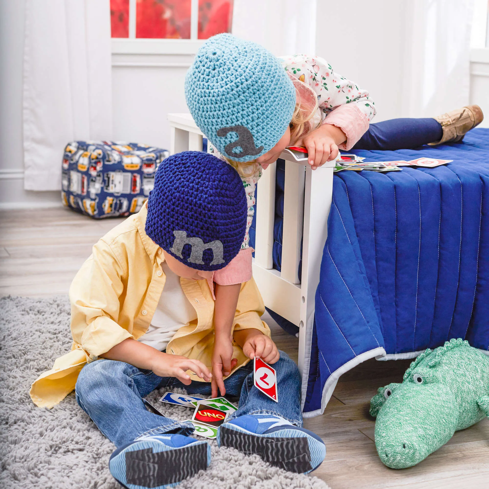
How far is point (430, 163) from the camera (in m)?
2.358
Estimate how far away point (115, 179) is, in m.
4.385
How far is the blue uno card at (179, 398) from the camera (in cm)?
221.1
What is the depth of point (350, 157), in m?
2.358
